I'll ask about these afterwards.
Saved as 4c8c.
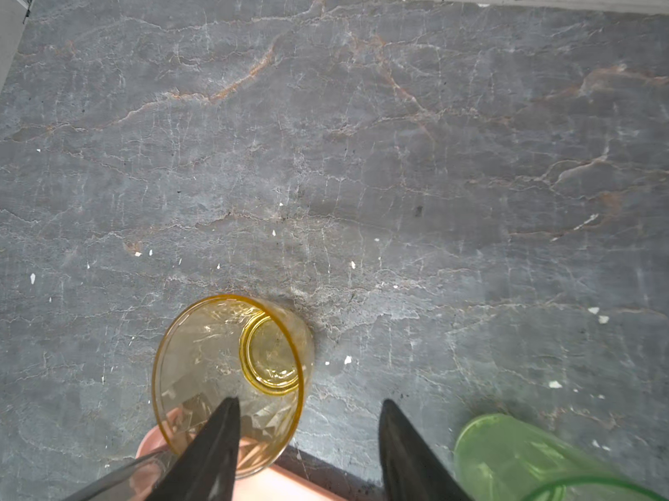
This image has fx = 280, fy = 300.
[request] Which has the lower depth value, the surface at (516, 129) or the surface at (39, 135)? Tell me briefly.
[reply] The surface at (516, 129).
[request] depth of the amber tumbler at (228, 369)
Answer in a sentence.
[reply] I'd say 226 millimetres.
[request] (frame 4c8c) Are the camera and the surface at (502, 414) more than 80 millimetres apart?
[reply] Yes.
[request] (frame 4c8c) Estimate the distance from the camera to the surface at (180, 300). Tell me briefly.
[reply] Roughly 242 millimetres.
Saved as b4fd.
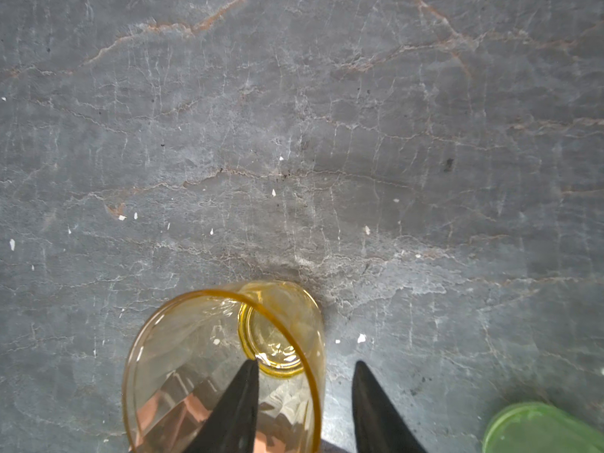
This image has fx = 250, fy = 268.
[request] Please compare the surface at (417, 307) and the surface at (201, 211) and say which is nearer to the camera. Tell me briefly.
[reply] Should be the surface at (417, 307).
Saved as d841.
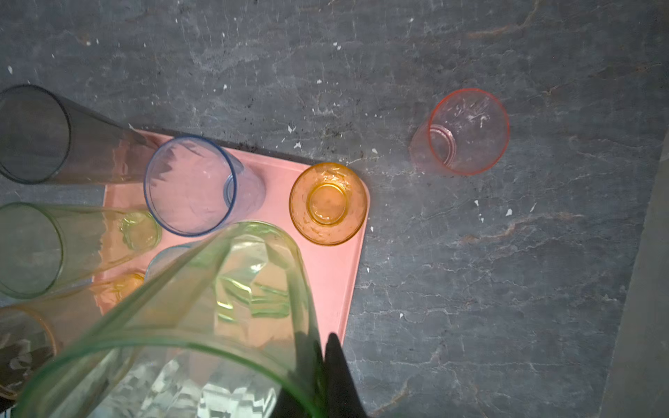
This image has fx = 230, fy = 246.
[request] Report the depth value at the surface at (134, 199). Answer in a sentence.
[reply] It's about 351 millimetres away.
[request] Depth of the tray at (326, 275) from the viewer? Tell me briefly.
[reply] Maybe 343 millimetres.
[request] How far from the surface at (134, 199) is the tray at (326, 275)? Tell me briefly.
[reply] About 305 millimetres apart.
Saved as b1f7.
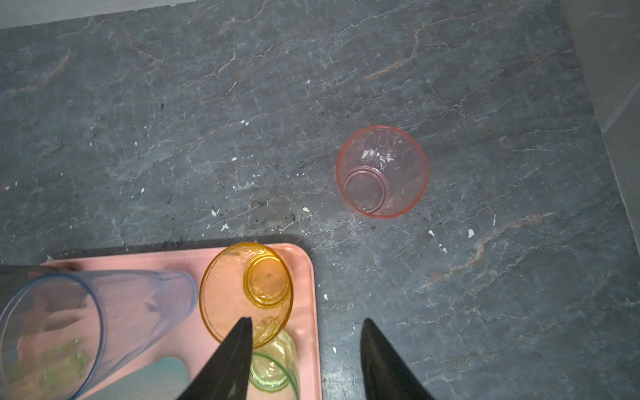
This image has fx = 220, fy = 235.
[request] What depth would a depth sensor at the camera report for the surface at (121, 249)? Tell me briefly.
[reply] Close to 307 millimetres.
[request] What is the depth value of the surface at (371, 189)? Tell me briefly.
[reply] Around 296 millimetres.
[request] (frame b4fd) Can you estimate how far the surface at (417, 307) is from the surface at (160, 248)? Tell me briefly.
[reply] Roughly 200 millimetres in a straight line.
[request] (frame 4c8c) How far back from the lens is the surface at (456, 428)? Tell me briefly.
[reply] Maybe 205 millimetres.
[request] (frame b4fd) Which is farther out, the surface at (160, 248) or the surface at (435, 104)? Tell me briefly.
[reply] Looks like the surface at (160, 248).
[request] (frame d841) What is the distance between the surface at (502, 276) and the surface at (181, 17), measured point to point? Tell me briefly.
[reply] Around 585 millimetres.
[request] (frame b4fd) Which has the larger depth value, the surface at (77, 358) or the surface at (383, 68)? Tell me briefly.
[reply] Probably the surface at (77, 358).
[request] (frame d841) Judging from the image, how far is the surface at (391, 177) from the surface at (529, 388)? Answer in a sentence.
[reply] They're about 350 millimetres apart.
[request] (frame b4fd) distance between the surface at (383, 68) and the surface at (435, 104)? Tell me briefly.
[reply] Approximately 42 millimetres.
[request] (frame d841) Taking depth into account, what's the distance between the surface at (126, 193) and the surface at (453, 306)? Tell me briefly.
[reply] 508 millimetres or so.
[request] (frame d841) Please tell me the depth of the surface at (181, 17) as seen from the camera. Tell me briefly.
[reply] Close to 341 millimetres.
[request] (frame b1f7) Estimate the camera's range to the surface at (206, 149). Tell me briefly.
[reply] About 323 millimetres.
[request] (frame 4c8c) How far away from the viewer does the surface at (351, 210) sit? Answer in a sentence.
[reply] The surface at (351, 210) sits about 235 millimetres away.
